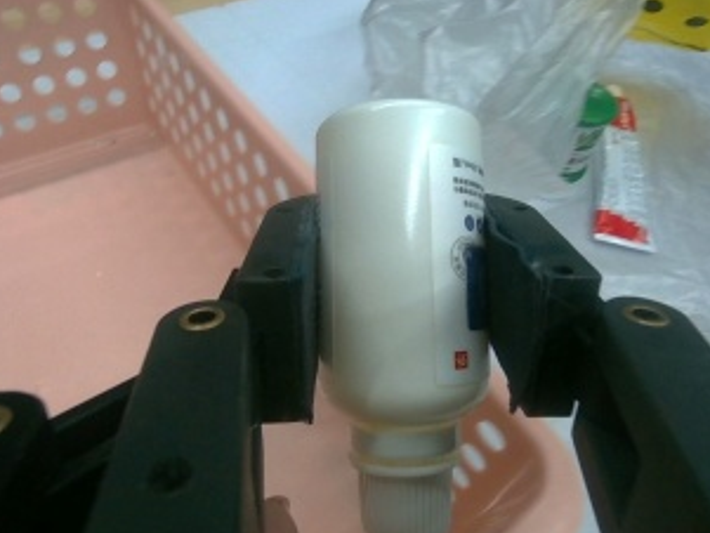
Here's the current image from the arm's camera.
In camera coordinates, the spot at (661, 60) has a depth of 39.4 cm.
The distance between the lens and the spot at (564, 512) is 10.8 cm.
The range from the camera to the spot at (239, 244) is 24.5 cm.
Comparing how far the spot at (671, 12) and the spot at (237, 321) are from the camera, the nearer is the spot at (237, 321).
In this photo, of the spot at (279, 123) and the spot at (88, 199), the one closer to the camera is the spot at (88, 199).
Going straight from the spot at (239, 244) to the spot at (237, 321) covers 17.6 cm.
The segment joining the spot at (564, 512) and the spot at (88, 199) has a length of 24.9 cm.
